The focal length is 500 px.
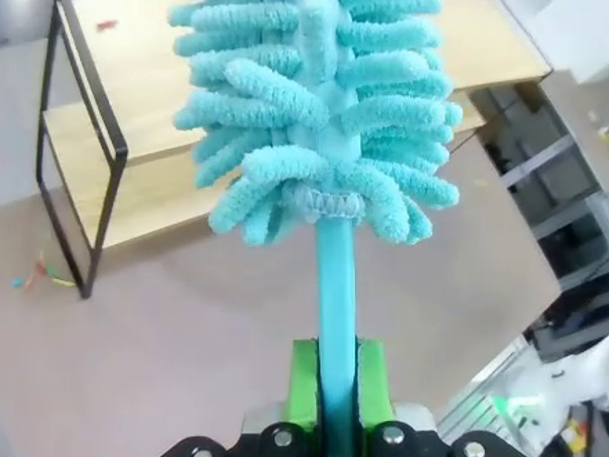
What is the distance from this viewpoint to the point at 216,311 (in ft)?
2.401

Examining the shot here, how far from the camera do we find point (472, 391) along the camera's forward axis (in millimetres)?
1077

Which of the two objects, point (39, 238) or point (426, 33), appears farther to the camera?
point (39, 238)

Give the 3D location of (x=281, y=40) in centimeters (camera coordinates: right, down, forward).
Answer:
(-0.6, -4.4, 11.3)

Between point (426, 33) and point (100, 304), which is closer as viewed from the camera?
point (426, 33)

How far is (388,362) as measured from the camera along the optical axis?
0.837 m

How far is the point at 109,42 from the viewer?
16.71 inches

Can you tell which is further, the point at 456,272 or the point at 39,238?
the point at 456,272

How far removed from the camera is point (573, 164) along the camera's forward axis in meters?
3.237

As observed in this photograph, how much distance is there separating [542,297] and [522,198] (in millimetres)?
1854

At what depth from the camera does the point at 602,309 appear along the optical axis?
2.286 m

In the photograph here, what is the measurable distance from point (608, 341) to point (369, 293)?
0.579 m

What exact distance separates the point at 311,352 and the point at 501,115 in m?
3.227

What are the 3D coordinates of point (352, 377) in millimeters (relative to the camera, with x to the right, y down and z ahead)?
(12, 37, 122)

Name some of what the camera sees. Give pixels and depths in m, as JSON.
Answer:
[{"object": "teal fluffy duster", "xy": [318, 60], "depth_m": 0.110}, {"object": "shelves", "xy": [152, 44], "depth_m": 0.445}]

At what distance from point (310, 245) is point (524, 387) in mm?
660

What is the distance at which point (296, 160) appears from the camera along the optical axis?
10.8 centimetres

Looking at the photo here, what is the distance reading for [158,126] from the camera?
16.33 inches
